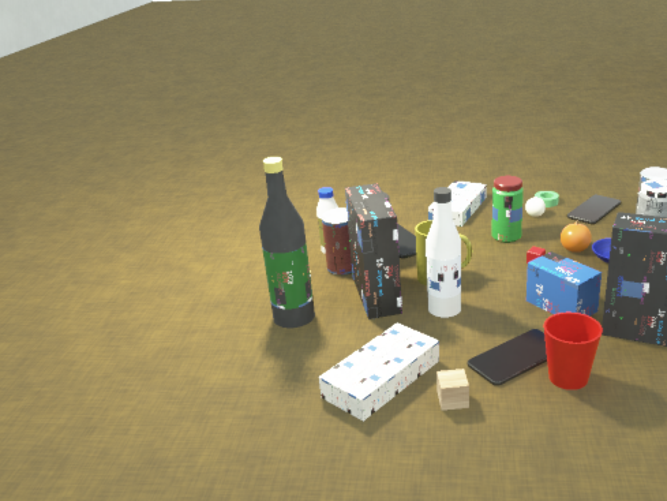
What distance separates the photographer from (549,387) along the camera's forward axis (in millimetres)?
1026

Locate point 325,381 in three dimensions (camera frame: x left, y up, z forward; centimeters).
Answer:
(1.2, -19.5, 103.2)

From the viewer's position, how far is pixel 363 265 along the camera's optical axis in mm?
1198

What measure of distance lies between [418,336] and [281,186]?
1.085ft

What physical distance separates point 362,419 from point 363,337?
21.3 centimetres

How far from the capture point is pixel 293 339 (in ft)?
3.966

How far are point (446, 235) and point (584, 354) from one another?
1.005 feet

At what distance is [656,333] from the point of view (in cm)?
108.1

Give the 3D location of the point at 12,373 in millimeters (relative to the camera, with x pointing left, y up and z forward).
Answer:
(534, -206, 1201)

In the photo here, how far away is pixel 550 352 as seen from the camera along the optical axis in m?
1.003

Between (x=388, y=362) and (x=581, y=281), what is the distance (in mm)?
361

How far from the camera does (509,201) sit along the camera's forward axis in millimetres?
1406

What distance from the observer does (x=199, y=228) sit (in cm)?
166.3

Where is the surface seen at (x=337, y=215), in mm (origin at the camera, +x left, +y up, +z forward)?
(-9, 70, 1363)

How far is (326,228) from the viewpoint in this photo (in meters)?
1.356

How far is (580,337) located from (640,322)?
0.129 m

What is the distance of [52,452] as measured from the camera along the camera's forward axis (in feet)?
3.325
